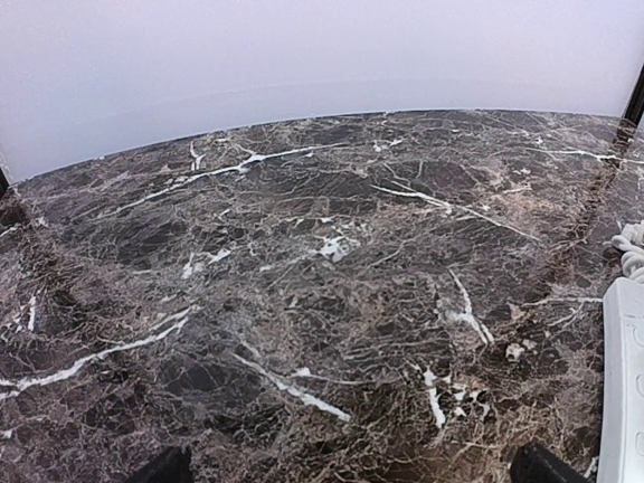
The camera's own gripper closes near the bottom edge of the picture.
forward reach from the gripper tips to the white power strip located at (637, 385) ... 84 millimetres
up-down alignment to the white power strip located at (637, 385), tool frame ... down 59 millimetres
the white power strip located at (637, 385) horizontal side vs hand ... right
